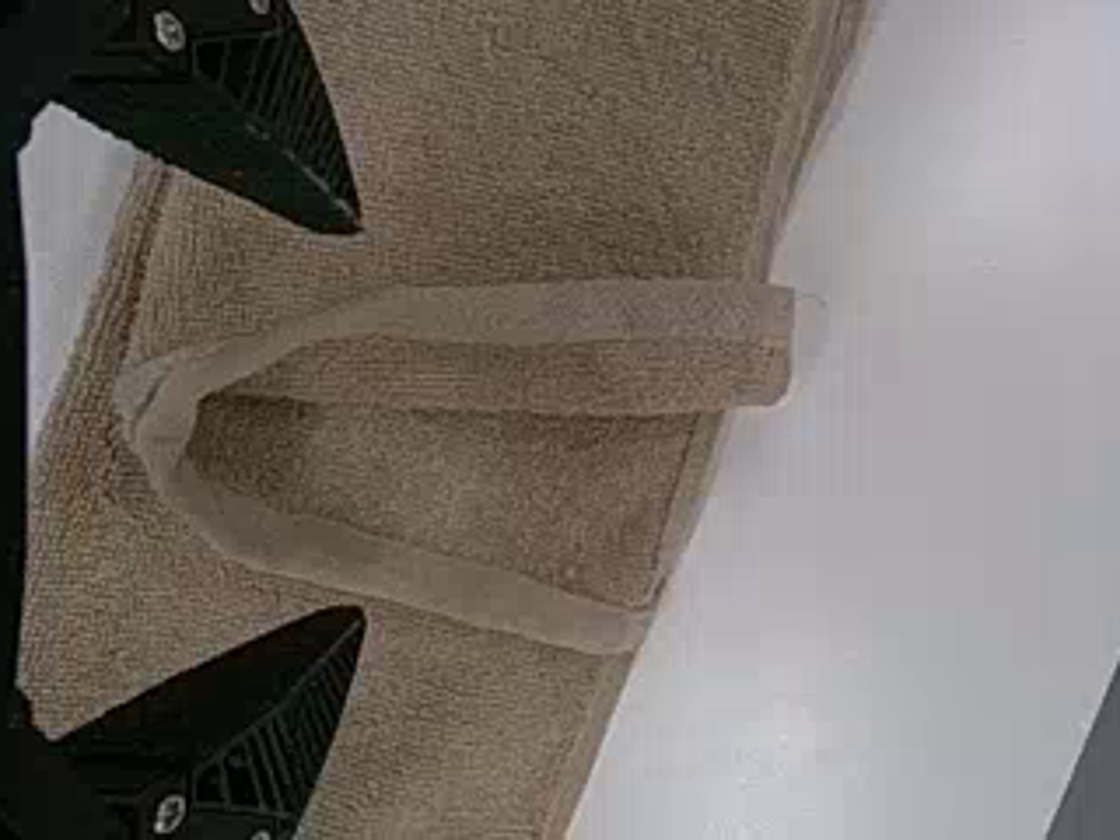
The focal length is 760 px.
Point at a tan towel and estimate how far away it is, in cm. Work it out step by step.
Location: (386, 418)
Opposite edges: (112, 250), (709, 462)
Apparent size = sqrt((709 - 112)**2 + (462 - 250)**2) = 634 px
Real size ~ 17.3 cm
Distance = focal length * real size / apparent size = 760 * 17.3 / 634 = 20.7 cm
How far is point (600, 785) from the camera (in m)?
0.256
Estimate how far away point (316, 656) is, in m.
0.150
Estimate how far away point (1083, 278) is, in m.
0.286
